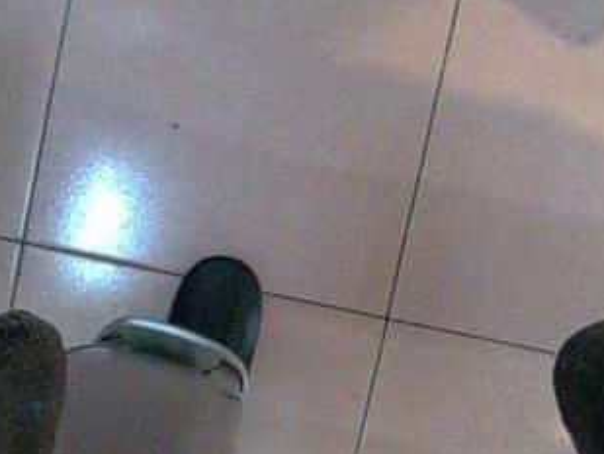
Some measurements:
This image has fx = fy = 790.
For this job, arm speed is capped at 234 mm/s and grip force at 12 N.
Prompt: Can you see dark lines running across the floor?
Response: Yes, dark lines cross the pale floor.

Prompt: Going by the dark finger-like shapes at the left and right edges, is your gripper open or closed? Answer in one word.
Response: Open

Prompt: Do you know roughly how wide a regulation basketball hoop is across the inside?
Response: A regulation basketball hoop is about 46 cm (18 inches) across the inside.

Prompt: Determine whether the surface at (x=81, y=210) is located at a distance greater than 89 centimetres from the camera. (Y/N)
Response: N

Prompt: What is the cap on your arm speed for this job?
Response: My arm speed is capped at 234 mm/s.

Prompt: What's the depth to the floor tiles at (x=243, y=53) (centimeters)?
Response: 61.7

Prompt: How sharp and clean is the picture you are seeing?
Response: It is grainy and slightly blurry, with soft detail.

